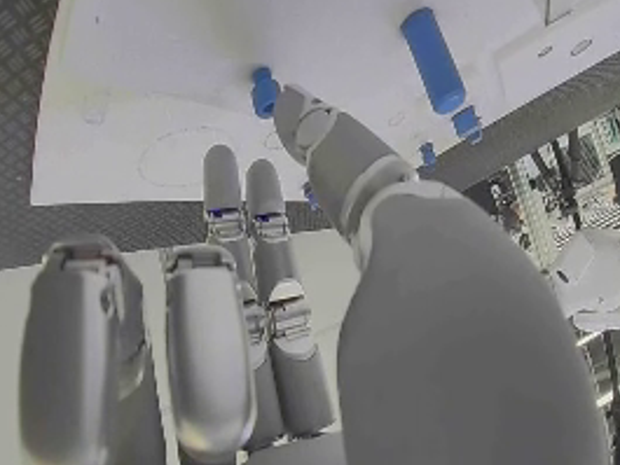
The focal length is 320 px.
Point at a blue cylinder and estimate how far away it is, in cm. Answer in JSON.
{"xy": [445, 92], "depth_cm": 12.3}
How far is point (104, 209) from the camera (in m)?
0.193
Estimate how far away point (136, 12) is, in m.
0.084
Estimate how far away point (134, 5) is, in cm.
8.2
